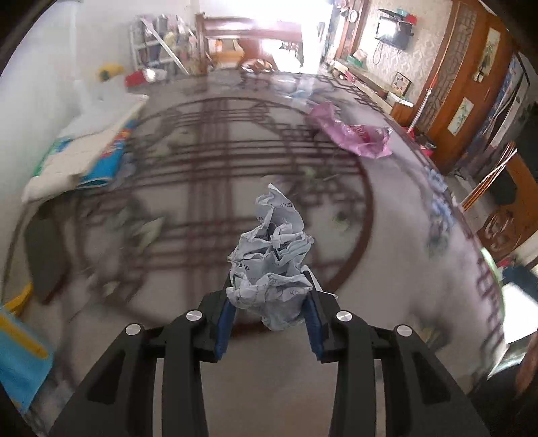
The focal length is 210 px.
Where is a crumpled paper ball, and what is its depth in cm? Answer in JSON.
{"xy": [271, 259], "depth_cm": 10.2}
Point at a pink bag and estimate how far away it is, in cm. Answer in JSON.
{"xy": [356, 136], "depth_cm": 27.9}
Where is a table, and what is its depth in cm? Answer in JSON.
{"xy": [235, 370], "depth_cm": 13.5}
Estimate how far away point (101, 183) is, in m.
0.21
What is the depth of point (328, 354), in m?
0.06
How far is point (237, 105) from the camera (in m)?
0.35
